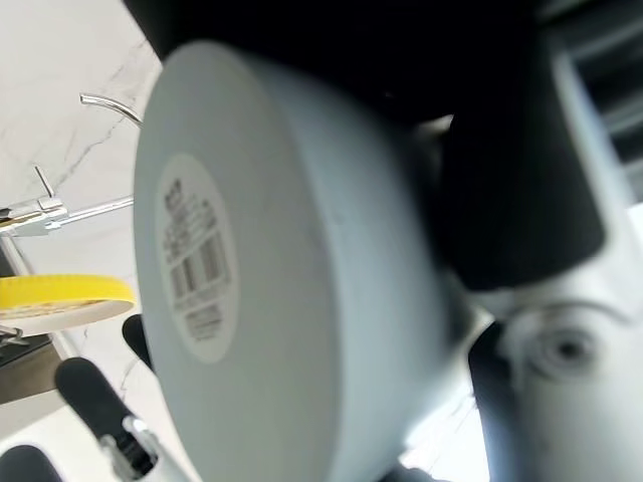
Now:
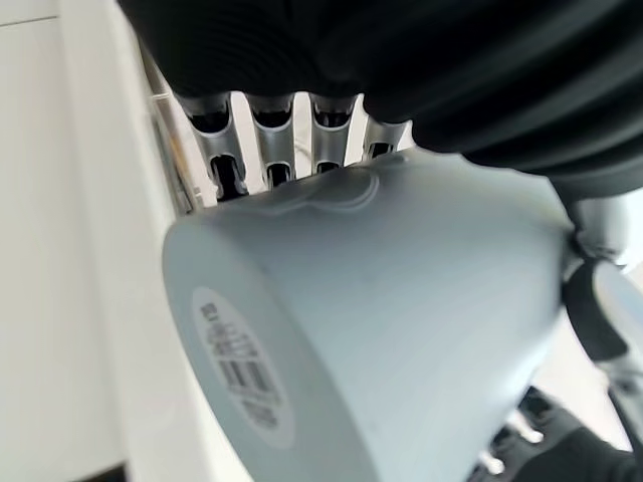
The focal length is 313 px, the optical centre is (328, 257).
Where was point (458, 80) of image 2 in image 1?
on the gripper
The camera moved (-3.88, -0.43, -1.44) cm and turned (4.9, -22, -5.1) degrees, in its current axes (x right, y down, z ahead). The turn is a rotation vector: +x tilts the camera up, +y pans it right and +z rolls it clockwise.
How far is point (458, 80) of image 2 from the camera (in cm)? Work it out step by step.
Match in image 1: it moves with the camera, so can't triangulate
Depth: about 5.3 cm
